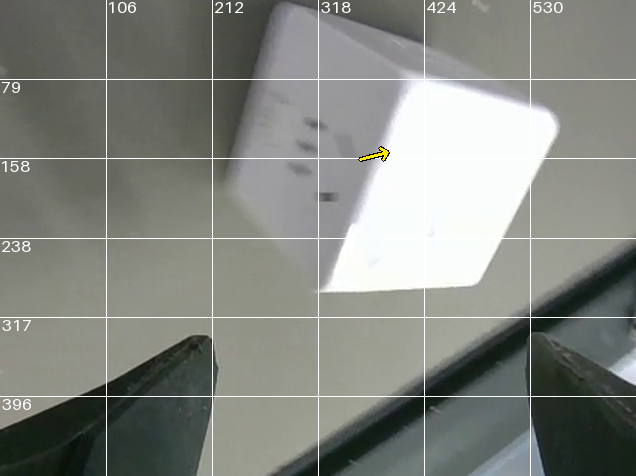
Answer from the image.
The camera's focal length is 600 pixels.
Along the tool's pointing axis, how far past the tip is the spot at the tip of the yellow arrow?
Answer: 2.6 cm
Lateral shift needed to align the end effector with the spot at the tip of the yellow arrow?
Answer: 0.4 cm right
